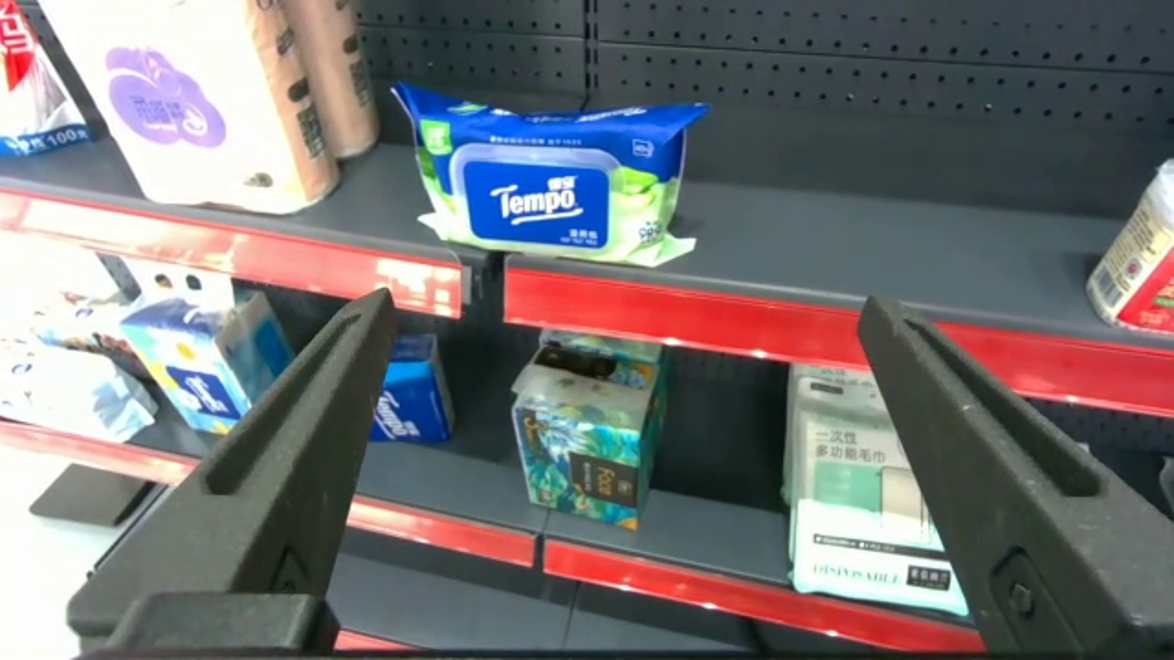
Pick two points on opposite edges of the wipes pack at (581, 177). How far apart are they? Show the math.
Real size: about 17.0 cm
Opposite edges: (420, 166), (677, 185)
Size in the image = sqrt((677 - 420)^2 + (185 - 166)^2) = 258 px
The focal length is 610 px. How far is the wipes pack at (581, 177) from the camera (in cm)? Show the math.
Distance from the camera = focal length * real size / size in the image = 610 * 17.0 / 258 = 40.2 cm
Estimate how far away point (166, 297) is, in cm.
78.7
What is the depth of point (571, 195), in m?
0.384
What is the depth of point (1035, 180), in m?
0.495
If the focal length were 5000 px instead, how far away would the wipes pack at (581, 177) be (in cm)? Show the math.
Distance from the camera = focal length * real size / size in the image = 5000 * 17.0 / 258 = 329.5 cm
